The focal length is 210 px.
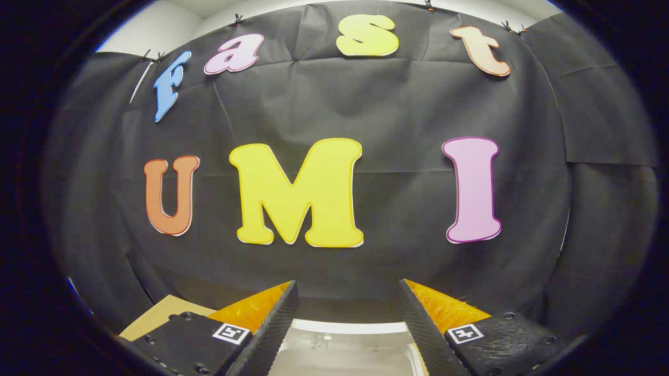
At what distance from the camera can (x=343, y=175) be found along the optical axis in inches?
18.56

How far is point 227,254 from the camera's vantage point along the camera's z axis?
515mm

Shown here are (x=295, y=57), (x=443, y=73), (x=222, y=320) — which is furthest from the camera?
(x=295, y=57)

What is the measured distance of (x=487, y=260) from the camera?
0.436 meters

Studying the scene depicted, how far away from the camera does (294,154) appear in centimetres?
48.2

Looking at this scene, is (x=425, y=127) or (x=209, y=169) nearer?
(x=425, y=127)

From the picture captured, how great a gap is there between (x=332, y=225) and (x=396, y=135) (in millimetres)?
288

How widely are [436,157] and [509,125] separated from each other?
27.1 centimetres

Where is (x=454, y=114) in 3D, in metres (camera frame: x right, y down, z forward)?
(0.301, -0.217, 0.432)

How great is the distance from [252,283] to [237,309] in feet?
1.668

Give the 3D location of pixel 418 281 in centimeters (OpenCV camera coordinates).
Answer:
(22.0, 28.3, 46.3)

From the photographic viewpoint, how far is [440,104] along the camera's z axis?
0.440 meters

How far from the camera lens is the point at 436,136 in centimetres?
44.4

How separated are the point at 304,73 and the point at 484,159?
53.5 centimetres

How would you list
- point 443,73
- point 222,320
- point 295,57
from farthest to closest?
1. point 295,57
2. point 443,73
3. point 222,320

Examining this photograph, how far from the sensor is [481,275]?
44.5cm

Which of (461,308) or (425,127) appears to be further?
(425,127)

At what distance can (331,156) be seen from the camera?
1.550ft

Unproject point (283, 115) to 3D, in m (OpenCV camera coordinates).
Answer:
(-0.133, -0.209, 0.484)

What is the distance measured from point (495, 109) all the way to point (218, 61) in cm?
90.7

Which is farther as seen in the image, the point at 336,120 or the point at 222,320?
the point at 336,120

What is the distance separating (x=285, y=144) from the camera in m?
0.484

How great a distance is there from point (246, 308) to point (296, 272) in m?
0.437
